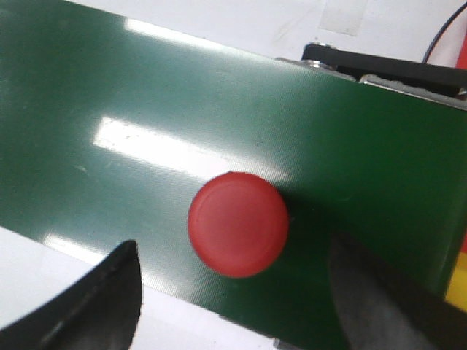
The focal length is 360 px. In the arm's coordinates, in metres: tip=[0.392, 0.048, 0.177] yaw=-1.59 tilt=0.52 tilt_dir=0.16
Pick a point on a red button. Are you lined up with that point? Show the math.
Red button: pixel (237, 215)
Going straight down, the gripper lands at: (246, 256)
Error right in the image ~ -0.004 m
Error up in the image ~ 0.016 m
Image right, in the arm's axes = (cos(yaw), sin(yaw)) = (cos(-1.59), sin(-1.59)) = (-0.019, -1.000)
Image up, in the arm's axes = (-sin(yaw), cos(yaw)) = (1.000, -0.019)
Move = error right * image right + error up * image up = -0.004 * (-0.019, -1.000) + 0.016 * (1.000, -0.019) = (0.016, 0.004) m
Target = tip + move = (0.392, 0.048) + (0.016, 0.004) = (0.408, 0.052) m
Distance to move = sqrt(0.016**2 + 0.004**2) = 0.016 m
Lined up (within 0.02 m)? 0.016 < 0.02, so yes
